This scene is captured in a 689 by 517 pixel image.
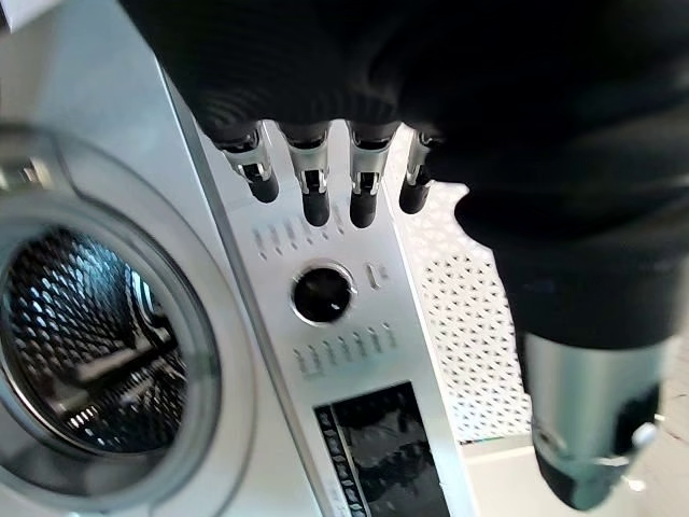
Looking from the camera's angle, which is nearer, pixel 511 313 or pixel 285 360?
pixel 511 313

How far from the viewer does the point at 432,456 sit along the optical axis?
0.29 meters

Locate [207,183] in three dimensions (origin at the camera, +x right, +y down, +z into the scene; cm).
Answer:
(-11.5, -7.5, 26.6)

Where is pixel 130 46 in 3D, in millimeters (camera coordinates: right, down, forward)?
(-166, -173, 250)

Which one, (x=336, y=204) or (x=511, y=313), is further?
(x=336, y=204)

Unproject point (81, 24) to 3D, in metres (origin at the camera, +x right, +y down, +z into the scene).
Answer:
(-0.203, -0.190, 0.248)

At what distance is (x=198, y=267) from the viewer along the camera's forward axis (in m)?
0.28

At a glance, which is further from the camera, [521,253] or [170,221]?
[170,221]

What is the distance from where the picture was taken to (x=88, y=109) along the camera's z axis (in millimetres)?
260

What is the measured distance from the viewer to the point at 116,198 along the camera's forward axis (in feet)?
0.90

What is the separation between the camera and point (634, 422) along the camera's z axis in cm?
6.5

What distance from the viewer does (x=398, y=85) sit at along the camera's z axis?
0.195 ft

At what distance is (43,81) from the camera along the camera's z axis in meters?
0.26

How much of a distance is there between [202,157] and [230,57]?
226mm

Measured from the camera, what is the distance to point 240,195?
10.54 inches

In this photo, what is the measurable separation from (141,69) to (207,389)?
10.33 inches

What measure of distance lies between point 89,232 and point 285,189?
0.17 m

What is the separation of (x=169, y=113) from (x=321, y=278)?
0.563 ft

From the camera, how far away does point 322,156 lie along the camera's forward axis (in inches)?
6.57

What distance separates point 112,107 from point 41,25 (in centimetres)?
8.0

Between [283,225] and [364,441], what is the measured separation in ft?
0.65
